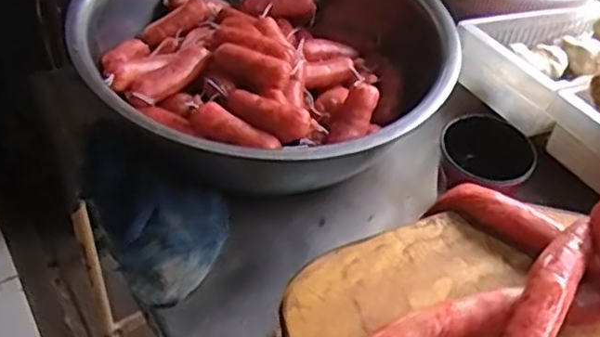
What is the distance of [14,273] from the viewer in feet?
4.377

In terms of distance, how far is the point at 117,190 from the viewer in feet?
2.099

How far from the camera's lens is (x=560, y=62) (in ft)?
2.437

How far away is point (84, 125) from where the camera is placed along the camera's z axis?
27.65 inches

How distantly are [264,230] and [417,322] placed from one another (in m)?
0.225

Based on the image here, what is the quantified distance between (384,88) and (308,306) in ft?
1.071

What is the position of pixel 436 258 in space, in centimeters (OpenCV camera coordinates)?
(10.2, 6.7, 51.2)

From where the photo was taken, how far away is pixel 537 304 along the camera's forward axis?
44.0cm

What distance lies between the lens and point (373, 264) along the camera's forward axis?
50.3cm

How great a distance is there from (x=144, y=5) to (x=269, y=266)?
33.4 cm

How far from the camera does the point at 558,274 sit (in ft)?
1.487

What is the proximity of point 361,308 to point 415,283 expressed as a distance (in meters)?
0.047

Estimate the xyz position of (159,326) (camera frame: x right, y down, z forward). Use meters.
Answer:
(-0.116, 0.129, 0.569)

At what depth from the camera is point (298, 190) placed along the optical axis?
658 millimetres

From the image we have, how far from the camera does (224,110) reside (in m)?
0.580

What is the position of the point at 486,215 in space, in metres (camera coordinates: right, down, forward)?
(0.145, 0.036, 0.529)

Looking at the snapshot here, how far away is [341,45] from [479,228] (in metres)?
0.292

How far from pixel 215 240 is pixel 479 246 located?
0.763 ft
